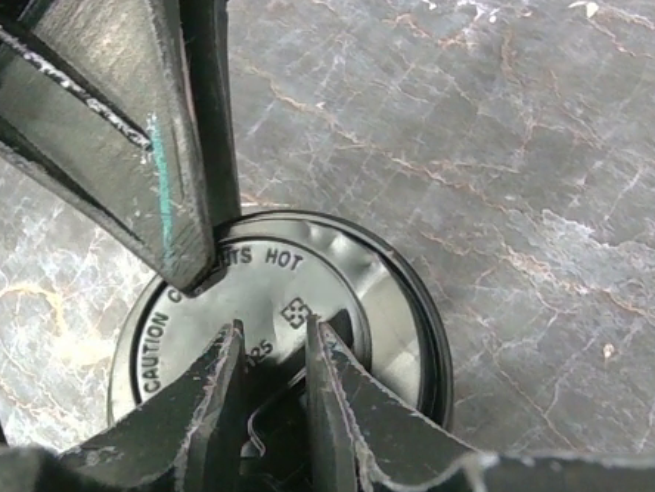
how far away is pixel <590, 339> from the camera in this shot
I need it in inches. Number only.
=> 9.3
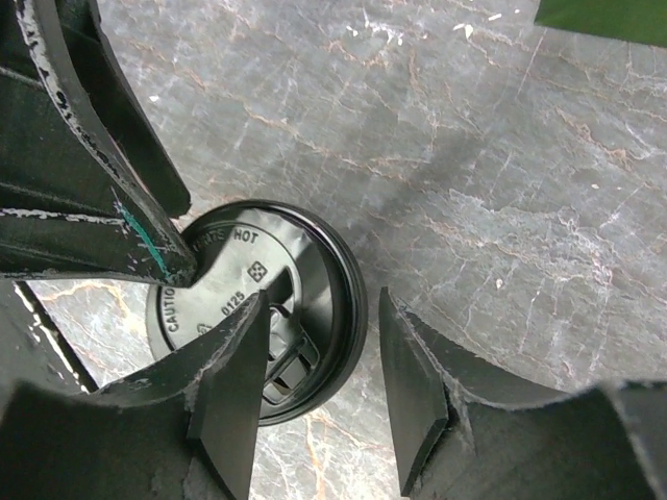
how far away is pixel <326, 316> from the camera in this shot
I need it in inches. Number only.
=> 6.3
